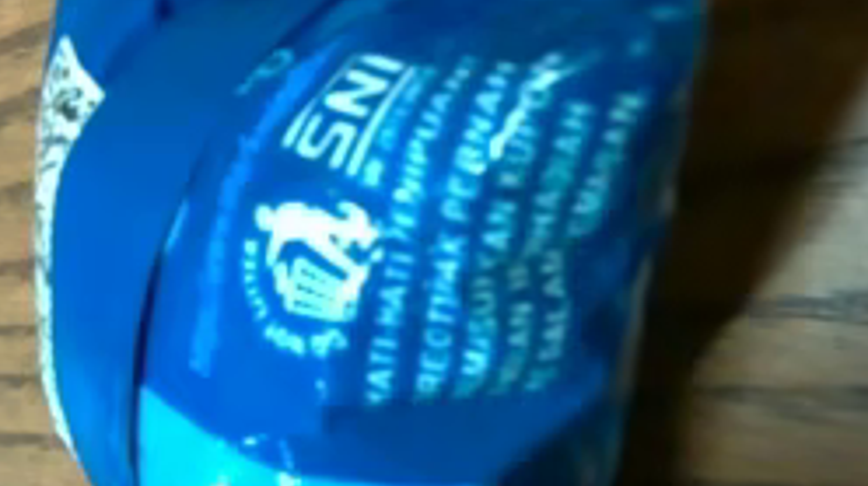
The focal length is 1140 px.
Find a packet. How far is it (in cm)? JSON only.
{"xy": [369, 78], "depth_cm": 5.6}
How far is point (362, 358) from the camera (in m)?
0.058
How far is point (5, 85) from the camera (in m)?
0.125
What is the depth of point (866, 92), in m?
0.071
